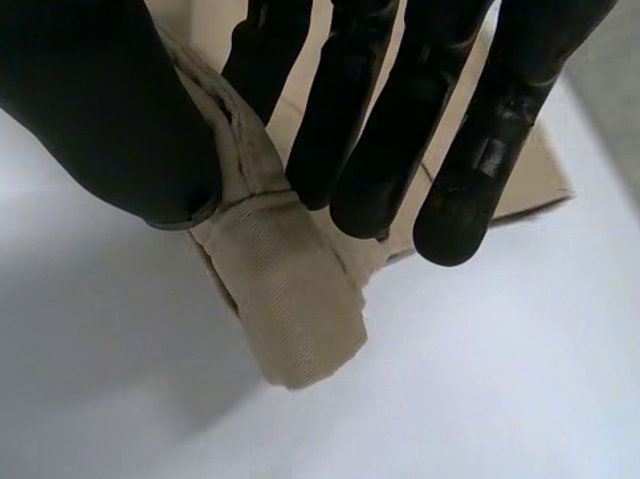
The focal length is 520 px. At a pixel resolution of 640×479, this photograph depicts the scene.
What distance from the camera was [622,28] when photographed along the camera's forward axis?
56.8cm

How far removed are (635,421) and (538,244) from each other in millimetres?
146

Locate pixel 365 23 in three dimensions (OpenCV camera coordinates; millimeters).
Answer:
(11, -53, 129)

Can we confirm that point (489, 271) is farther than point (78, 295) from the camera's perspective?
Yes

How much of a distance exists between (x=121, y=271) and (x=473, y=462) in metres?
0.198

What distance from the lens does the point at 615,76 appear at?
1.907ft

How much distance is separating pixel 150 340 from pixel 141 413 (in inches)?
1.01

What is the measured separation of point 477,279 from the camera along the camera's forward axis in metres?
0.331

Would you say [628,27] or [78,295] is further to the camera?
[628,27]

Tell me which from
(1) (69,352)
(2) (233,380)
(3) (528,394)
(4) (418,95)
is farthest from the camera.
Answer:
(3) (528,394)

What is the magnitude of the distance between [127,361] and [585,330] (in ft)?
1.124

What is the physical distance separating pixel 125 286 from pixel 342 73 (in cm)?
11.2

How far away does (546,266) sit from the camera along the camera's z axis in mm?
396

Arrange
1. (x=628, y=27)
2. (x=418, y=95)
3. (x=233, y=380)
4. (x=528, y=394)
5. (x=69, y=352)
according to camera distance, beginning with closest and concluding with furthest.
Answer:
(x=418, y=95)
(x=69, y=352)
(x=233, y=380)
(x=528, y=394)
(x=628, y=27)

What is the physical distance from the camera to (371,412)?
0.777ft

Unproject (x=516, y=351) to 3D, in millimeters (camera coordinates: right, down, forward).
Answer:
(120, 69, 327)

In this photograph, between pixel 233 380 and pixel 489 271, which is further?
pixel 489 271

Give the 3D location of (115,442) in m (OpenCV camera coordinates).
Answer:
(-0.067, 0.067, 0.165)

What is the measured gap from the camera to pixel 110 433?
165 millimetres

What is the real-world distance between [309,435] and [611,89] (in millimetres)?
548

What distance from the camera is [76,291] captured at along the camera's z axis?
17.6 centimetres

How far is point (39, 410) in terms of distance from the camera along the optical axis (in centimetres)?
15.5

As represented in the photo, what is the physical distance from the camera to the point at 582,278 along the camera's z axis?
42.8 cm
